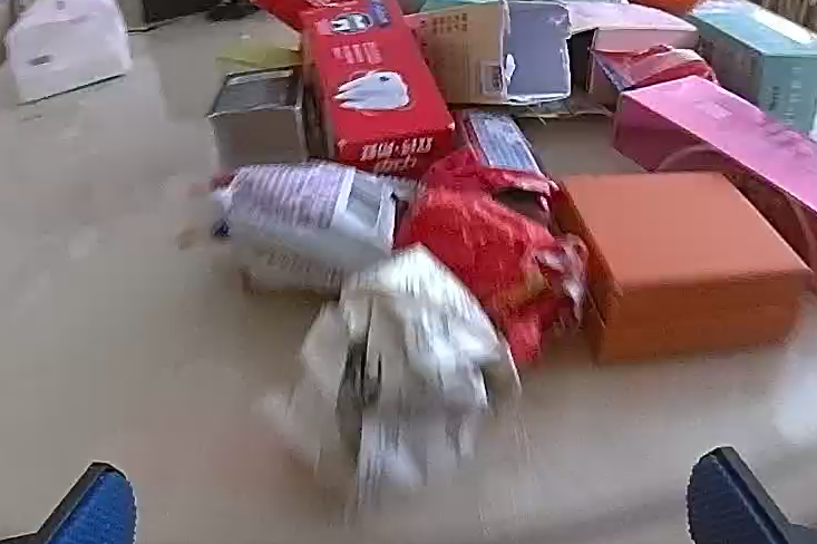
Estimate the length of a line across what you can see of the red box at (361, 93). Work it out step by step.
Physical size ≈ 4.5 cm
Edge pixels: (317, 103), (433, 77)
Apparent size = sqrt((433 - 317)^2 + (103 - 77)^2) = 119 px
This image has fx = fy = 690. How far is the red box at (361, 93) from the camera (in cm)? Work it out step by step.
Distance = focal length * physical size / apparent size = 690 * 4.5 / 119 = 26.1 cm
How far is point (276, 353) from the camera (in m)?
0.188
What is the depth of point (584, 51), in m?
0.308
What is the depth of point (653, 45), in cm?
30.9
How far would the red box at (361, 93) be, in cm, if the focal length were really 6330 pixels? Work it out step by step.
Distance = focal length * physical size / apparent size = 6330 * 4.5 / 119 = 239.4 cm
